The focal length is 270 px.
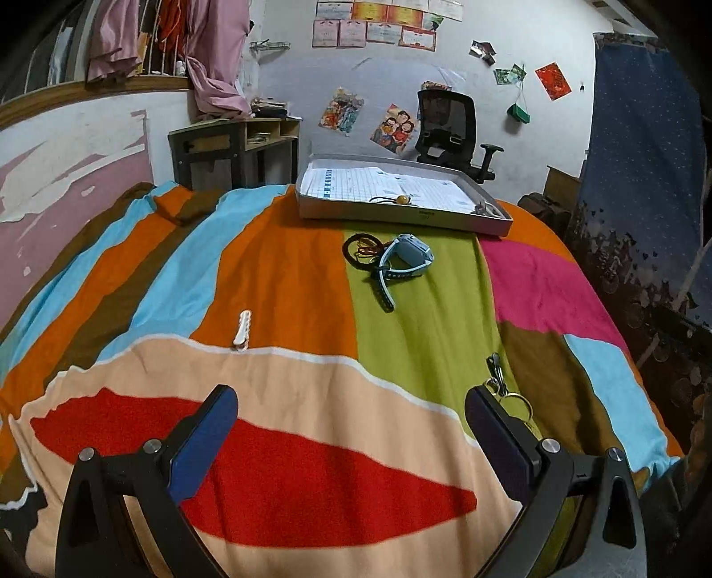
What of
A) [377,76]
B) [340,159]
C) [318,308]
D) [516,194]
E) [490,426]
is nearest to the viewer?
[490,426]

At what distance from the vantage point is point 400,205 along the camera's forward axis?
14.04 inches

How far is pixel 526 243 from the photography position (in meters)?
0.41

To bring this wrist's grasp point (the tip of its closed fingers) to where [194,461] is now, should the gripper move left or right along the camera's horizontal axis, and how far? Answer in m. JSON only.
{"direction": "left", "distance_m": 0.051}

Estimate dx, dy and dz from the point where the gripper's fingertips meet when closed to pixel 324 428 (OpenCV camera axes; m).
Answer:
(-0.022, 0.064, 0.082)

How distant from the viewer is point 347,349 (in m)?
0.26

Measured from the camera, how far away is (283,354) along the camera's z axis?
0.871ft

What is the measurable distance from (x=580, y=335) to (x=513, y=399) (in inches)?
8.33

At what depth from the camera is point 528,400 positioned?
0.26m

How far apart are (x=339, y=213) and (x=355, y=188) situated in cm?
11.0

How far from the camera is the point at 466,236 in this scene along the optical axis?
398mm

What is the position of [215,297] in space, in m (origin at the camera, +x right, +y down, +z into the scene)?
(-0.186, -0.016, 0.343)

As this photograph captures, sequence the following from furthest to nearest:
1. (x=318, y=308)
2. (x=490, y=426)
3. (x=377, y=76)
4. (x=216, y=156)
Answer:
(x=377, y=76)
(x=216, y=156)
(x=318, y=308)
(x=490, y=426)

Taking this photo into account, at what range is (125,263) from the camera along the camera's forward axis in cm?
49.2

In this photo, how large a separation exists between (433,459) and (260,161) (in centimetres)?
239.7

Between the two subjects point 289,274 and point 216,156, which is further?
point 216,156

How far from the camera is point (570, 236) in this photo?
1.02 meters

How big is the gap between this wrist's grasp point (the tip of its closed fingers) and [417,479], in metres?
0.13

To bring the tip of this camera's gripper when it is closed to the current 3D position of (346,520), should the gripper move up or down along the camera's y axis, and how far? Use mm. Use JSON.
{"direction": "down", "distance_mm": 119}

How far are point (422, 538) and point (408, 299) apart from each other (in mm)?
257

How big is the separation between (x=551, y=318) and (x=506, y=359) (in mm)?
143

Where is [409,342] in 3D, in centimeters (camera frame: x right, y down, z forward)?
(6.2, 3.5, 28.7)

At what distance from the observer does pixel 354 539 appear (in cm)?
14.5

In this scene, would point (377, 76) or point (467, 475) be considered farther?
point (377, 76)

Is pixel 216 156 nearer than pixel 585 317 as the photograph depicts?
No

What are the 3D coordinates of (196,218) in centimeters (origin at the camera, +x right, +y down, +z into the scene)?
(-42.6, -25.2, 64.0)

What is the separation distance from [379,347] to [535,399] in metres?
0.20
